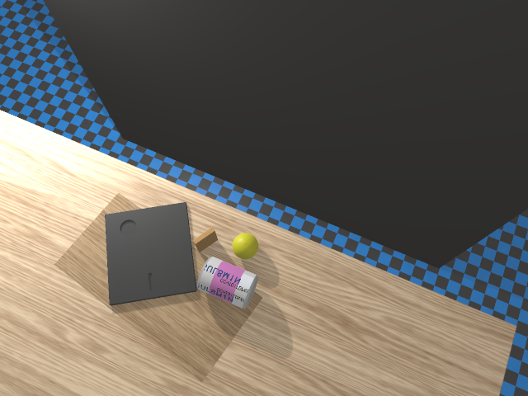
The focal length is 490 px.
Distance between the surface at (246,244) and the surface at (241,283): 88mm
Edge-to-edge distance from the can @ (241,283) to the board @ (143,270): 10mm
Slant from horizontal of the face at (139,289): 0 deg
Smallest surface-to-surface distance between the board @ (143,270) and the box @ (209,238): 11mm
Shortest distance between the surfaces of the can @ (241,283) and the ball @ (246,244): 22mm
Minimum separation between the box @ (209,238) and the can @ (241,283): 34mm
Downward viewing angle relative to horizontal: 69 deg
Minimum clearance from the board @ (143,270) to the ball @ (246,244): 90mm
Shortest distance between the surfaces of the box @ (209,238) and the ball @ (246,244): 38mm
